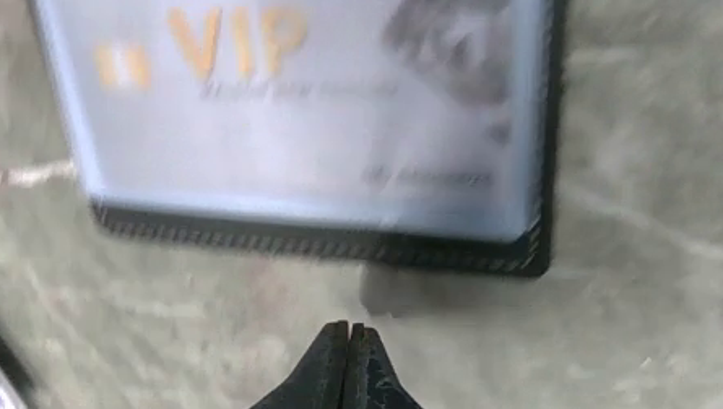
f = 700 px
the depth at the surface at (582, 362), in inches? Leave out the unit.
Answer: 5.7
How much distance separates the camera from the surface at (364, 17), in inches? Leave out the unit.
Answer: 4.8
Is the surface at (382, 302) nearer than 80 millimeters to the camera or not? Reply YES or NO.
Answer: NO
